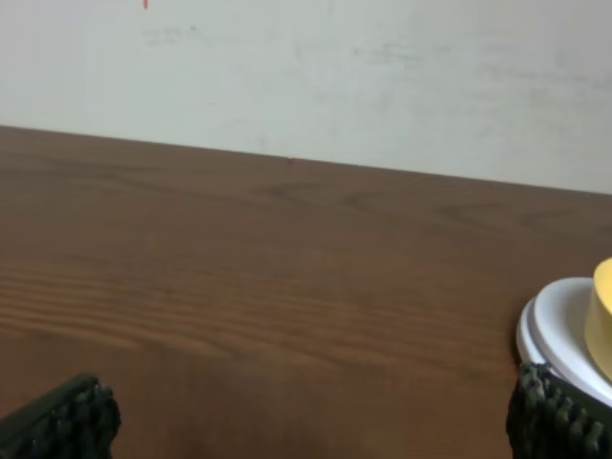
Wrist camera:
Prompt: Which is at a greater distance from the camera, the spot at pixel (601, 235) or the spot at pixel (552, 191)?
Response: the spot at pixel (552, 191)

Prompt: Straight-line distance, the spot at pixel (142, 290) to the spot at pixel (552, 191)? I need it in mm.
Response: 522 mm

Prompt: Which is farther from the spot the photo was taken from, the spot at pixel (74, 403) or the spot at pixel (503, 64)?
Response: the spot at pixel (503, 64)

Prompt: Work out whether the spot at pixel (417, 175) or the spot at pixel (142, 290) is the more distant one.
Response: the spot at pixel (417, 175)

